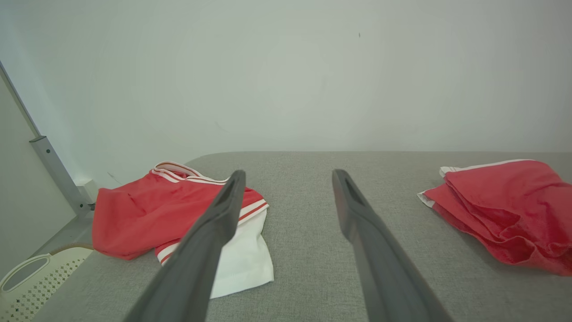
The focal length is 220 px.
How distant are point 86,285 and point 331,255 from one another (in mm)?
302

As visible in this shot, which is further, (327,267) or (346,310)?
(327,267)

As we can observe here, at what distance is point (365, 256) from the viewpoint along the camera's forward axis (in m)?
0.072

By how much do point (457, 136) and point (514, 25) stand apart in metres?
0.283

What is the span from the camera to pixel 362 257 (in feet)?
0.242

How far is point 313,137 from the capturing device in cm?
65.7

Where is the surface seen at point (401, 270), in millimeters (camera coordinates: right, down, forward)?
(32, 28, 61)

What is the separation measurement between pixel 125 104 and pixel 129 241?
58.5 centimetres

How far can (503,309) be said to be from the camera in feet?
0.643

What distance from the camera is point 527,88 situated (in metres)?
0.541

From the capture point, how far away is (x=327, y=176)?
0.394 meters

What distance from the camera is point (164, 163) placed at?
1.325 feet

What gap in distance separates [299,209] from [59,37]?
0.857 m

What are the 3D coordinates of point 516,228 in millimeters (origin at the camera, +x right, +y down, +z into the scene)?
(248, 62, 227)

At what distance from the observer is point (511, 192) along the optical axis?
265mm

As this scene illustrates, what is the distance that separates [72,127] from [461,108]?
1.224 m

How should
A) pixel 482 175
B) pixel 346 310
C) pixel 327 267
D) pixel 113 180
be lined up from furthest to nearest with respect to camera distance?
1. pixel 113 180
2. pixel 482 175
3. pixel 327 267
4. pixel 346 310

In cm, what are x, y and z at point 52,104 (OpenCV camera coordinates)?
(-78.8, -22.3, 68.7)

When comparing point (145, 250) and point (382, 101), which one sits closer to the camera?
point (145, 250)

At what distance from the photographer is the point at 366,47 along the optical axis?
21.14 inches

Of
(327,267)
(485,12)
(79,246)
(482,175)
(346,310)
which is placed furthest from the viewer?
(79,246)

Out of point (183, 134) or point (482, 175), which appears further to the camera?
point (183, 134)

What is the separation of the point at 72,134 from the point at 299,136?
795 mm
